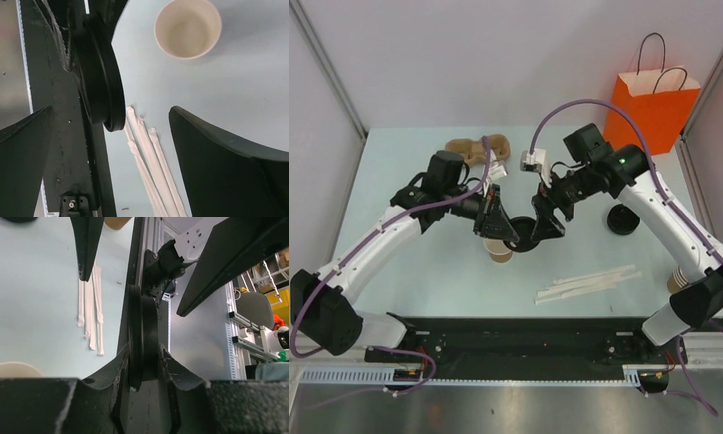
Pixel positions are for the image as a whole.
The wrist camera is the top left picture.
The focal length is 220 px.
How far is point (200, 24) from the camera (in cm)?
36.9
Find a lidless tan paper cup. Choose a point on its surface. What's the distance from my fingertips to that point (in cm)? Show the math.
Where the fingertips would meet: at (111, 109), depth ≈ 14.9 cm
Lidless tan paper cup: at (188, 26), depth ≈ 38.0 cm
Ahead = object depth - fingertip depth = 38.0 - 14.9 = 23.1 cm
Right of the fingertips ≈ 13.3 cm
Down from the fingertips ≈ -11.8 cm
Straight-line distance = √(ahead² + right² + down²) = √(23.1² + 13.3² + (-11.8)²) = 29.2 cm
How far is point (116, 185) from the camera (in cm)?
42.8
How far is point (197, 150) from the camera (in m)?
0.103
